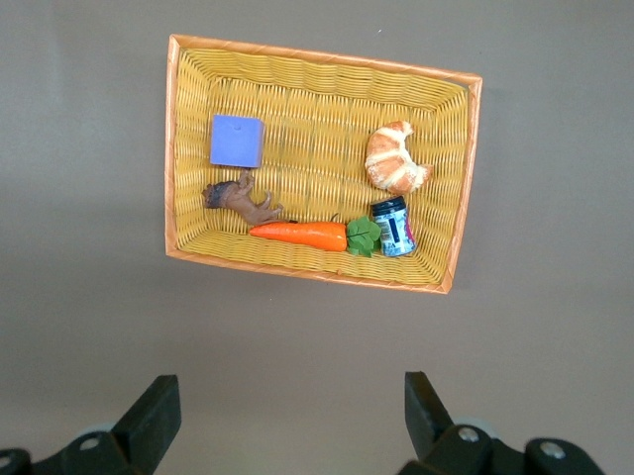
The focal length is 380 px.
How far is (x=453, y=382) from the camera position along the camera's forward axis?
0.609 meters

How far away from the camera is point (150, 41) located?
53.0 centimetres

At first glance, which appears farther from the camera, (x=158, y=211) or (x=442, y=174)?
(x=158, y=211)

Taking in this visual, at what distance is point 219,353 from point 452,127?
0.481 meters

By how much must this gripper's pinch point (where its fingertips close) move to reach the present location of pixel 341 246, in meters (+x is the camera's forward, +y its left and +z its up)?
(0.378, -0.042, 0.049)

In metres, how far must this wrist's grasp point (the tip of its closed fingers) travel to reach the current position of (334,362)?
0.463

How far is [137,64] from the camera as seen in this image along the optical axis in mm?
535

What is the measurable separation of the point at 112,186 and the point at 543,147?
63.0 centimetres

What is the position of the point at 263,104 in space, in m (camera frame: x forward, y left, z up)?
(0.539, 0.079, 0.190)

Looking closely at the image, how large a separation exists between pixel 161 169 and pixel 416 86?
37.4 centimetres

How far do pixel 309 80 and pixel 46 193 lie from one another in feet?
1.394

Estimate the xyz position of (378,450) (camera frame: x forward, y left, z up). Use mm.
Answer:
(631, -99, -351)

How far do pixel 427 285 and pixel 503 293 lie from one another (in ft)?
0.475

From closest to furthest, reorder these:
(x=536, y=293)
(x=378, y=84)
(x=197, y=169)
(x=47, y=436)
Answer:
1. (x=378, y=84)
2. (x=197, y=169)
3. (x=536, y=293)
4. (x=47, y=436)

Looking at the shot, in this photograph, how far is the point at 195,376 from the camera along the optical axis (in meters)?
0.612

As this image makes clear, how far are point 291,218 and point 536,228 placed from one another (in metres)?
0.363

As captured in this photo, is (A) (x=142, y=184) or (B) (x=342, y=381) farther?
(B) (x=342, y=381)

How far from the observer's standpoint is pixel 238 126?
1.606 feet

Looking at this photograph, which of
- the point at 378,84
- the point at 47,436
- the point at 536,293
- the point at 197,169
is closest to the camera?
the point at 378,84

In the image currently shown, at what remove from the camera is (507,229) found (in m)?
0.566

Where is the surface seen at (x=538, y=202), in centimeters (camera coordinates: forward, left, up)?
(55.8, -32.1, 5.4)

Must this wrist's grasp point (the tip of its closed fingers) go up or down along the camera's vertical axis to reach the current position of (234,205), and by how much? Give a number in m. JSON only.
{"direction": "up", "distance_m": 0.107}

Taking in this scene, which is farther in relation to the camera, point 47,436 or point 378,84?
point 47,436

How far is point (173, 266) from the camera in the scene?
0.584 metres

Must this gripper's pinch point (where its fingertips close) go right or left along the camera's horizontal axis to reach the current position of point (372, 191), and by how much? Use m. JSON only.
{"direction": "right", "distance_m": 0.089}

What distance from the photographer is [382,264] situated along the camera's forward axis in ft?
1.796

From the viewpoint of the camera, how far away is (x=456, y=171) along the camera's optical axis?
1.672 feet
